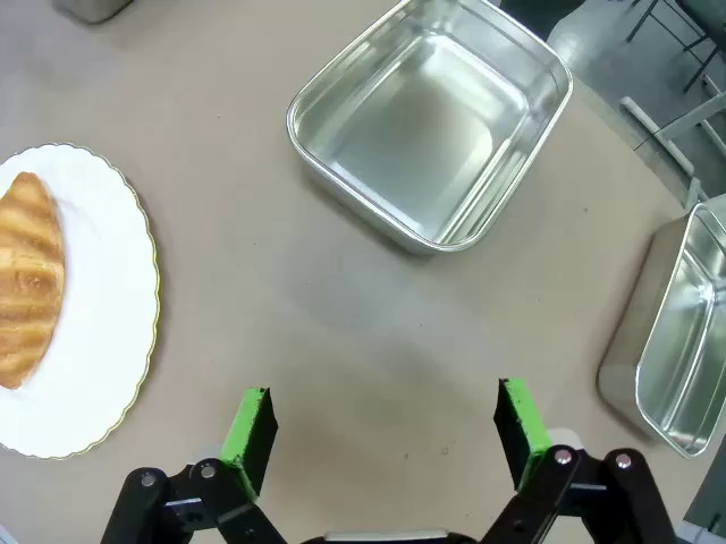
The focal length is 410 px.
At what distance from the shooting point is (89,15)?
0.773 feet

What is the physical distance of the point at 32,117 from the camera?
23.9 cm

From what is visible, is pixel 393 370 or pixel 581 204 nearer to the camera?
pixel 393 370

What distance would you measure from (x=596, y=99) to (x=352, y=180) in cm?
166.2

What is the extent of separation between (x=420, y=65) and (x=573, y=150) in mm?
142

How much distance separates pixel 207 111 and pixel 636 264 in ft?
1.171

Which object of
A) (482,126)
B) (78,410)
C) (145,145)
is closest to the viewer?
(78,410)

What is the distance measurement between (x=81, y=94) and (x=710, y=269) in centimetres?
57.3

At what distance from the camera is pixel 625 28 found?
5.009ft

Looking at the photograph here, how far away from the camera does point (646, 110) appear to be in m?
1.450

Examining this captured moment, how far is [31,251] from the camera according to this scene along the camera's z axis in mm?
195

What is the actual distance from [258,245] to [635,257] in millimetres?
296

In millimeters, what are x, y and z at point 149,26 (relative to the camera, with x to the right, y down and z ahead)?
(-180, -213, 262)

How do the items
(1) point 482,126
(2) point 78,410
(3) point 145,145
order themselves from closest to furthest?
(2) point 78,410
(3) point 145,145
(1) point 482,126

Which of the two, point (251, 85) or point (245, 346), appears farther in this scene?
point (251, 85)

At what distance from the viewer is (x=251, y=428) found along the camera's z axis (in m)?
0.113

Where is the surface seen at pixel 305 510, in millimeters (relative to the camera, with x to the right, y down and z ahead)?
(-38, 150, 235)

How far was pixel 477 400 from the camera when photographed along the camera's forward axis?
0.847ft

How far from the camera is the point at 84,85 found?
0.249m

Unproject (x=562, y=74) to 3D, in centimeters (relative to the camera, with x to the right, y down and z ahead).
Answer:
(14.2, -14.8, 24.3)

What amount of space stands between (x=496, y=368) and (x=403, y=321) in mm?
73

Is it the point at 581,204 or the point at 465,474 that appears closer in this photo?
the point at 465,474

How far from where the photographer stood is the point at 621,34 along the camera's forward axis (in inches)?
59.50
